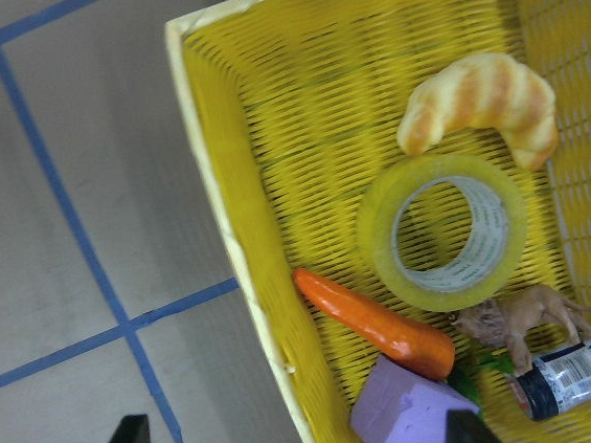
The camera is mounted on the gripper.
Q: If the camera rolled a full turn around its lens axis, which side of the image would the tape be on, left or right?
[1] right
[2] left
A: 1
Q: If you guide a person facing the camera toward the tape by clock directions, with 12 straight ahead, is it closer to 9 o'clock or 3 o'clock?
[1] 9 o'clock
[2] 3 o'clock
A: 1
